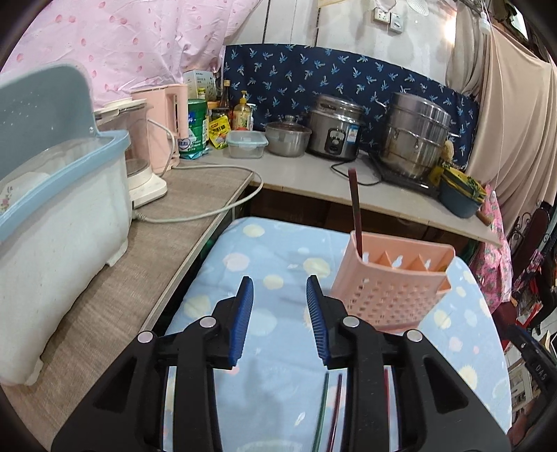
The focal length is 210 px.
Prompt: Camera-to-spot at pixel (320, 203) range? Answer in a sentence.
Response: I'd estimate 709 mm.

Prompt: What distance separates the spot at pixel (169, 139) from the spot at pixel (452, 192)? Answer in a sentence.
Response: It comes to 980 mm.

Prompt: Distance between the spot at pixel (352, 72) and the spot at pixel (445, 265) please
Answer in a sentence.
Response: I get 975 mm.

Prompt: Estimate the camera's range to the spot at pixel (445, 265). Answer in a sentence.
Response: The spot at pixel (445, 265) sits about 265 mm away.

